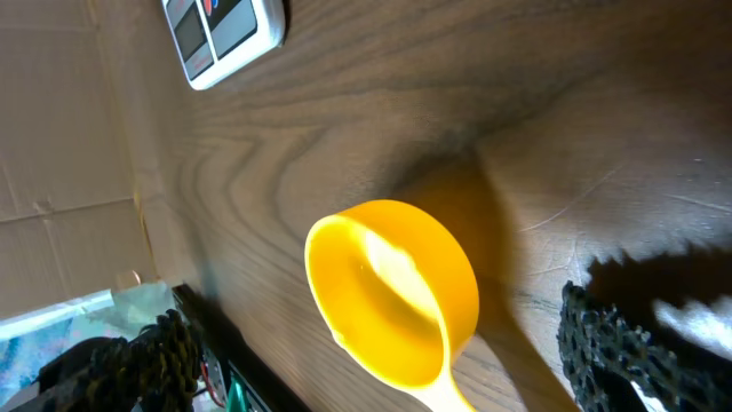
For the fingertips to be even with the scale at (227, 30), the arm must advance 157 millimetres.
To be level with the yellow scoop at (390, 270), the gripper must still advance 52 millimetres.
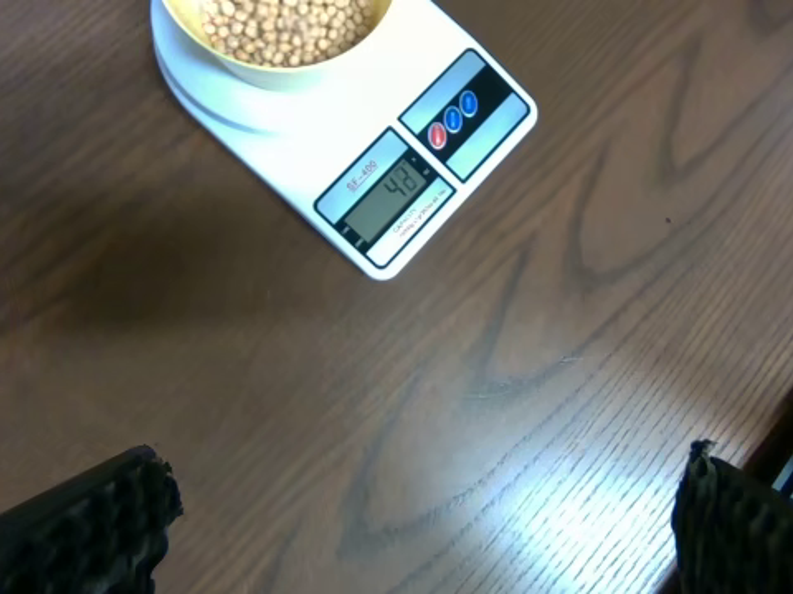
For the fingertips to be even with the scale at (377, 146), the arm must advance 252 millimetres.
To be level with the bowl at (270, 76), the gripper must still advance 215 millimetres.
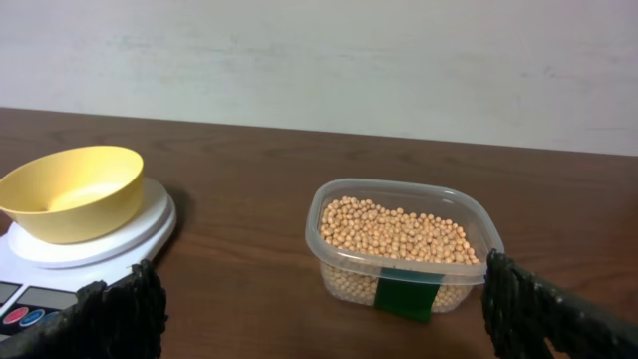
For the fingertips to be even with the bowl at (72, 192), the arm must advance 227 millimetres.
To be level with the scale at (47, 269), the gripper must still advance 150 millimetres.
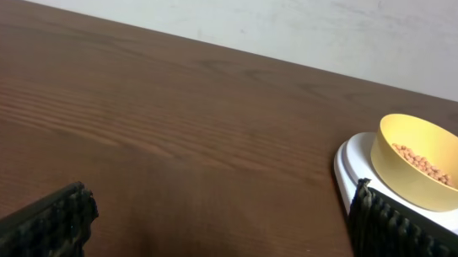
For the fingertips to be even with the scale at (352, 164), the arm must advance 184 millimetres.
To be level with the bowl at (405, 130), the gripper must still advance 221 millimetres.
